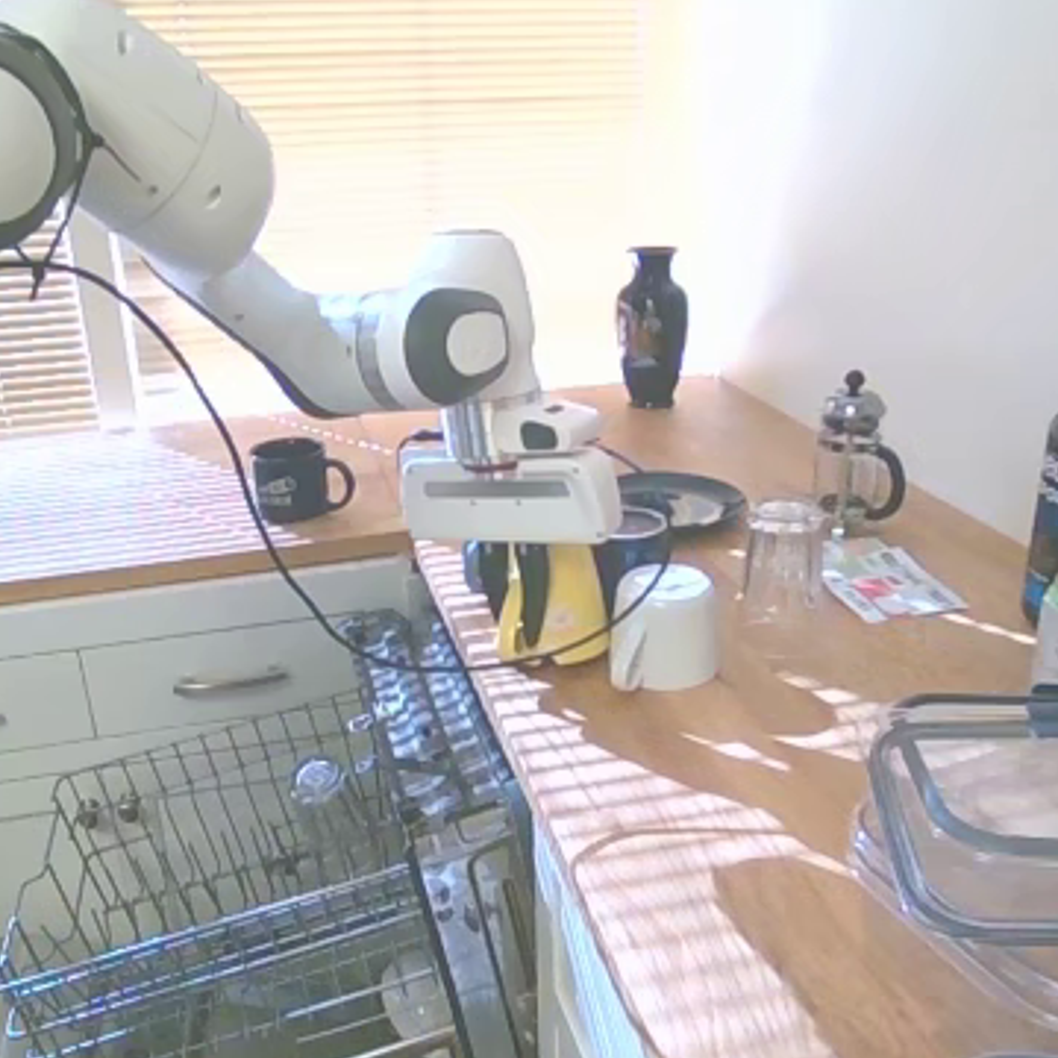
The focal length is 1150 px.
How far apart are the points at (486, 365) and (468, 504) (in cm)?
15.6
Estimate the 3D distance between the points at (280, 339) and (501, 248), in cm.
18.8
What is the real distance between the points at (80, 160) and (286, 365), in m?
0.318
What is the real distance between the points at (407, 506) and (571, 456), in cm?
18.1
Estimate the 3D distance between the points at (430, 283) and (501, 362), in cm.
8.1
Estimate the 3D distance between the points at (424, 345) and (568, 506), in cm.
19.1
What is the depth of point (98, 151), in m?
0.617
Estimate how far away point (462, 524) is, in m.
0.995
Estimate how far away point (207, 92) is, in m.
0.653
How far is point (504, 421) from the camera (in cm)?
91.6
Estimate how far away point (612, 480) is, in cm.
93.5
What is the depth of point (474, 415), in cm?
92.3
